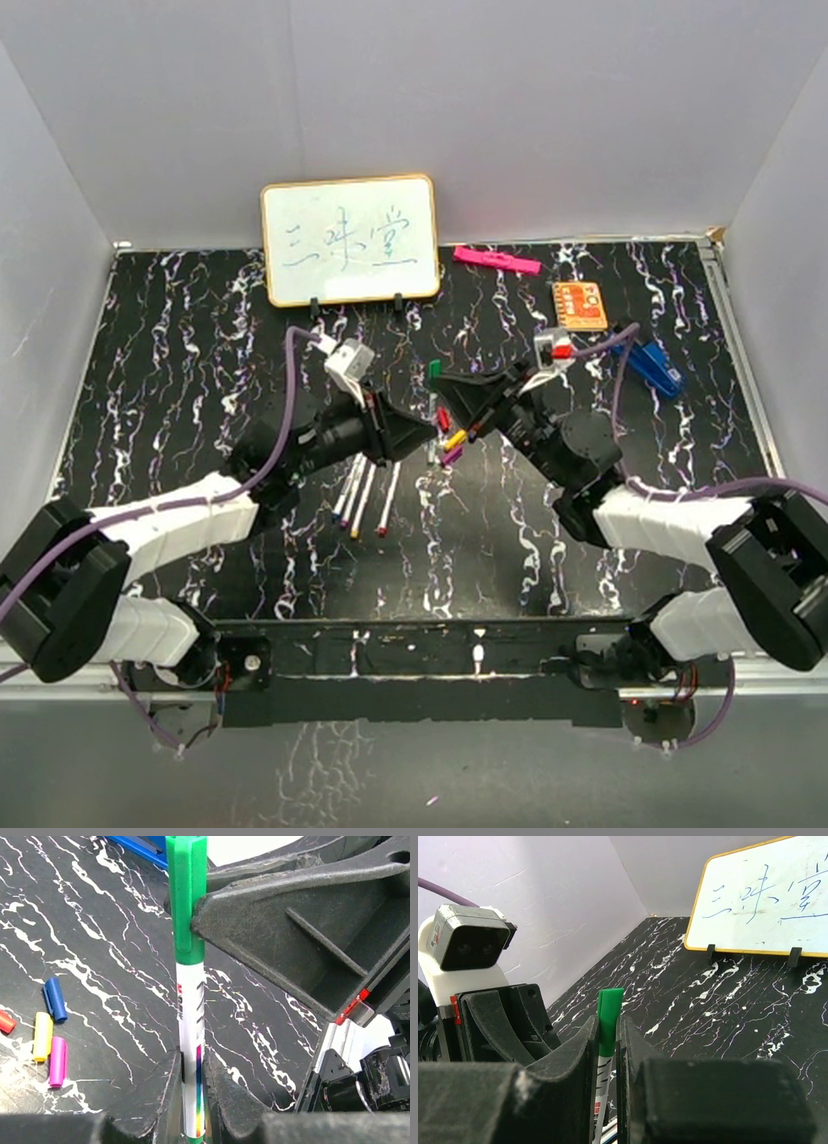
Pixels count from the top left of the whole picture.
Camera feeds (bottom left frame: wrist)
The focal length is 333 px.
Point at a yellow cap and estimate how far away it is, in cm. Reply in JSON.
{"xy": [42, 1036], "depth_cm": 28.0}
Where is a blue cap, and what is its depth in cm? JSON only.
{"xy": [55, 999], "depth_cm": 30.1}
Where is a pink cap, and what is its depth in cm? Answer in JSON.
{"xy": [57, 1061], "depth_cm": 27.7}
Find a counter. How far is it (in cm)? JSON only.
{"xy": [17, 914], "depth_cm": 32.6}
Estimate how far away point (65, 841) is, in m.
0.412
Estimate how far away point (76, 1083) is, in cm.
28.8
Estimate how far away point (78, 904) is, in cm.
37.9
